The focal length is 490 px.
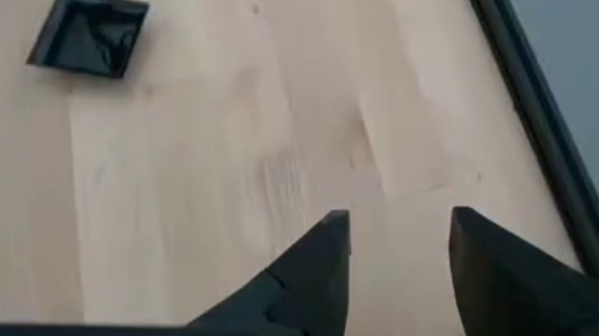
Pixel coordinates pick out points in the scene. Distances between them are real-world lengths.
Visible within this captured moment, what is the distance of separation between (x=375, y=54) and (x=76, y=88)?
20.5 cm

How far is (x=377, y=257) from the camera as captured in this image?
29.6 centimetres

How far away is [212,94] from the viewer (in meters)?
0.333

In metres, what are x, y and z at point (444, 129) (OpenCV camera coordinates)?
(0.101, -0.027, 0.326)

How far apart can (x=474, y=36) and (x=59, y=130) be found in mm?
297

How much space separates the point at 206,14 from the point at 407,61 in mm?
150

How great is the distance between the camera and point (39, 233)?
300 millimetres

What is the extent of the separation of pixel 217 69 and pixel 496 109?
200mm

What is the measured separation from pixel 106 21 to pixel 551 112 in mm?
312

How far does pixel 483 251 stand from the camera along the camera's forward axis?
81 millimetres

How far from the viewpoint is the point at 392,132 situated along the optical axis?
1.067ft

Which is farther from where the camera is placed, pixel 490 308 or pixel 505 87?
pixel 505 87

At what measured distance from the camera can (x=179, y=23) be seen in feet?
1.159

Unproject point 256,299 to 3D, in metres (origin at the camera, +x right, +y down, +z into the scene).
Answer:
(-0.006, 0.018, 0.066)

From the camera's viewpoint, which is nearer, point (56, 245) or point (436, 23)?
point (56, 245)

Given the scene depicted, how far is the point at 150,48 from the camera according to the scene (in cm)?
34.5

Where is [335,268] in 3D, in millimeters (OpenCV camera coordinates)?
(6, 16, 78)

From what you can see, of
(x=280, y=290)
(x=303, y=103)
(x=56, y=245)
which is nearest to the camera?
(x=280, y=290)

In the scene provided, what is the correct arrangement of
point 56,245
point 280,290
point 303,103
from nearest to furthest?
point 280,290, point 56,245, point 303,103

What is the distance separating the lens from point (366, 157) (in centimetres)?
31.9

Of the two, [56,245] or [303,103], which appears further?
[303,103]

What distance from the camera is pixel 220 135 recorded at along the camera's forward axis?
12.73 inches

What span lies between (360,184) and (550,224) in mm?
127
